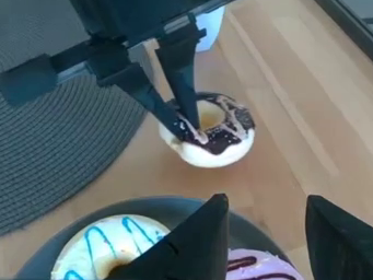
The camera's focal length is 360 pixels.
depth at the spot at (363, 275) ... 63 millimetres
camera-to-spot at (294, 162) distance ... 322 millimetres
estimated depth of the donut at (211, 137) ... 270 millimetres
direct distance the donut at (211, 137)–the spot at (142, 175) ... 73 millimetres
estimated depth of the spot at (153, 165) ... 312 millimetres
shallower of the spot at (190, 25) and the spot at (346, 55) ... the spot at (190, 25)
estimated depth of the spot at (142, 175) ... 304 millimetres
